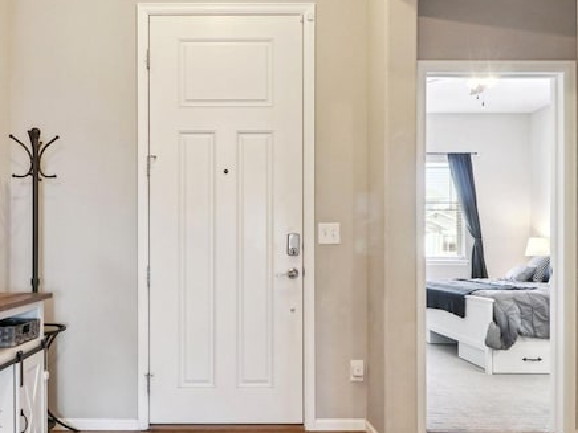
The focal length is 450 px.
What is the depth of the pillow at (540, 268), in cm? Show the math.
Opposite edges: (542, 256), (539, 282)
True size ~ 32.1 cm
Size in pixels = sqrt((542 - 539)**2 + (282 - 256)**2) = 26 px
Depth = focal length * true size / size in pixels = 450 * 32.1 / 26 = 555.6 cm
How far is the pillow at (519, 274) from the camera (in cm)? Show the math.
Opposite edges: (505, 275), (532, 276)
True size ~ 34.0 cm
Size in pixels = sqrt((532 - 505)**2 + (276 - 275)**2) = 27 px
Depth = focal length * true size / size in pixels = 450 * 34.0 / 27 = 566.7 cm
